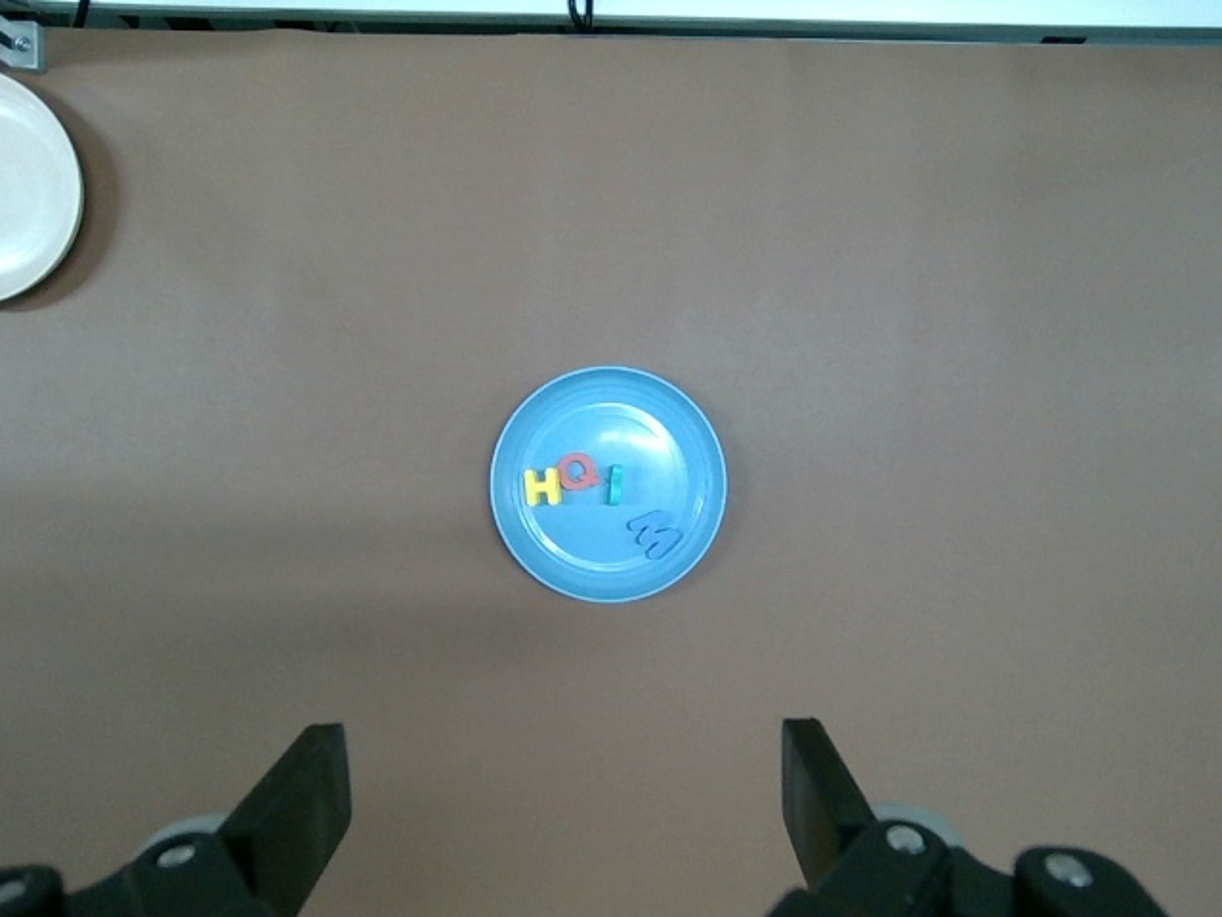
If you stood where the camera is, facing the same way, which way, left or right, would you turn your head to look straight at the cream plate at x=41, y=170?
left
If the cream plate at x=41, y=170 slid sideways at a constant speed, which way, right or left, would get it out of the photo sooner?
left
